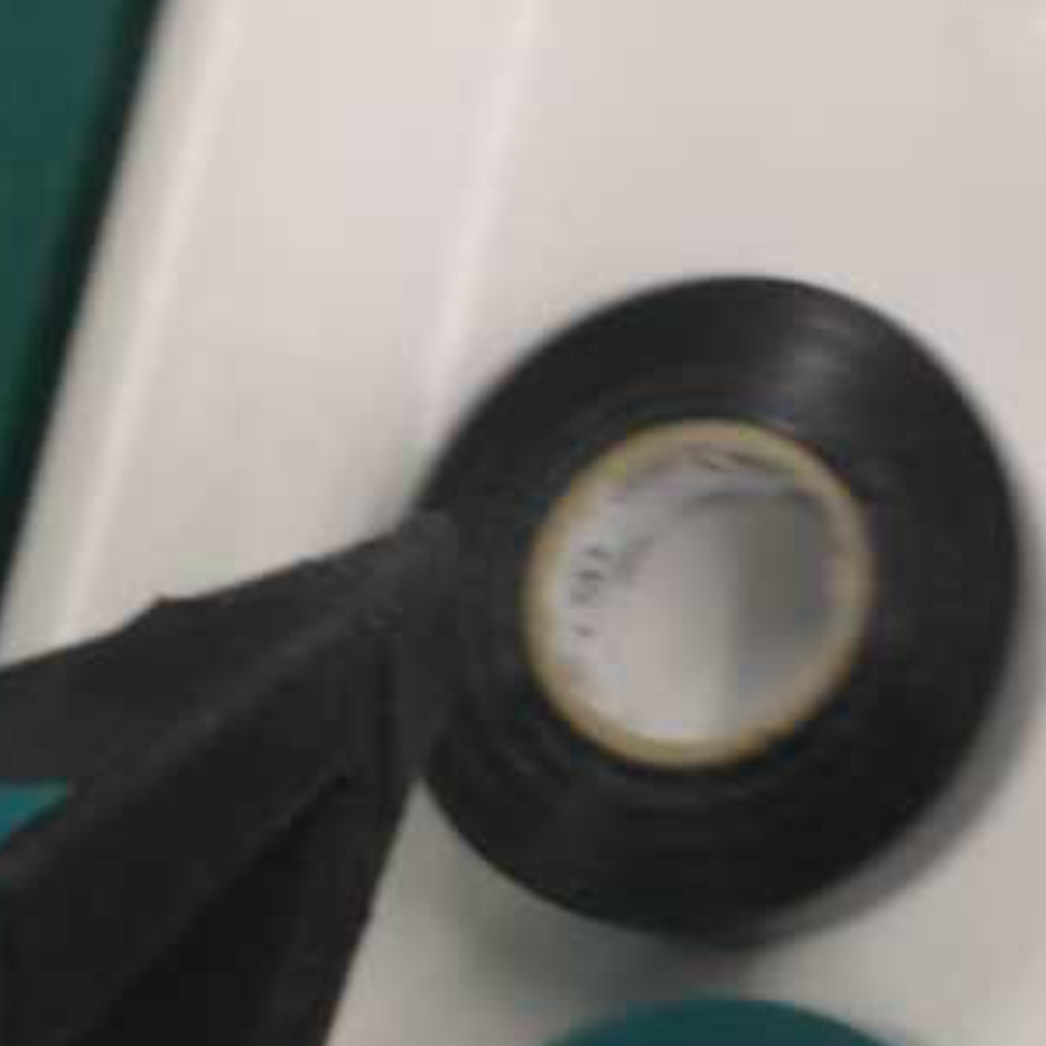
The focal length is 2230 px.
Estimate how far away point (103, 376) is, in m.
0.234
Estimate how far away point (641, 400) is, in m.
0.239
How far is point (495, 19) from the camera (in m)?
0.276
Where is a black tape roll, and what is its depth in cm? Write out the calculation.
Position in the image: (634, 830)
Edges: (717, 281), (725, 928)
Span in the image = √((725 - 717)² + (928 - 281)²) = 647 px
Actual span ≈ 6.8 cm
Distance from the camera = focal length · actual span / span in the image = 2230 · 6.8 / 647 = 23.4 cm
